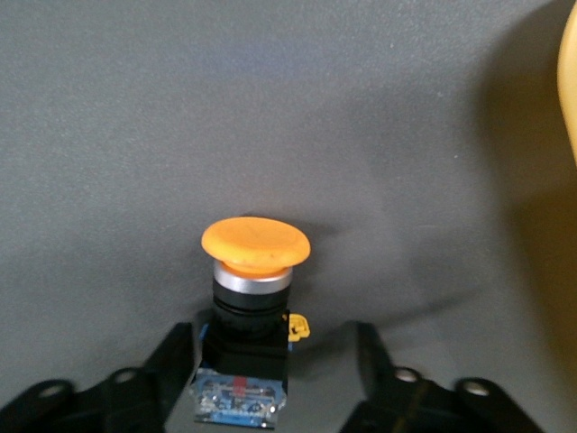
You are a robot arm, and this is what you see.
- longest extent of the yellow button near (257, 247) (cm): 4
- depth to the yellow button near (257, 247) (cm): 12
